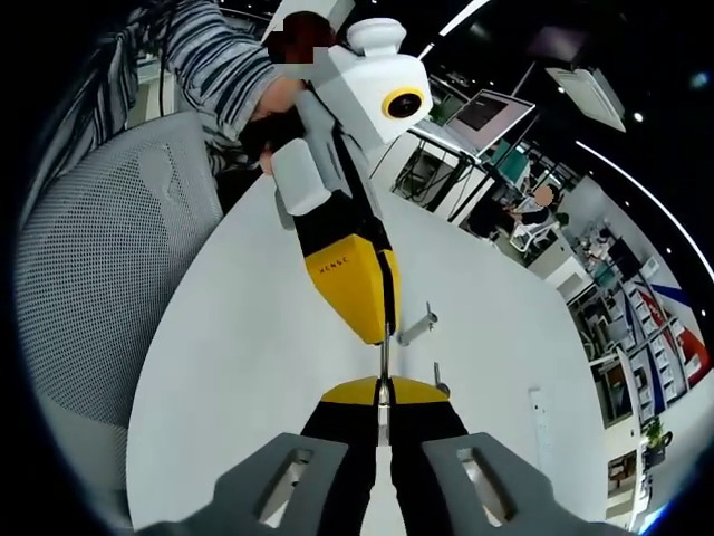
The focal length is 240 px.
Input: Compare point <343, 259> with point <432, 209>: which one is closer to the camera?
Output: point <343, 259>
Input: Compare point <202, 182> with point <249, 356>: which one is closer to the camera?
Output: point <249, 356>
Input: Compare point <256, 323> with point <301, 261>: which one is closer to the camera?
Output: point <256, 323>
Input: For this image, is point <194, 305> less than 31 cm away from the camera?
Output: yep
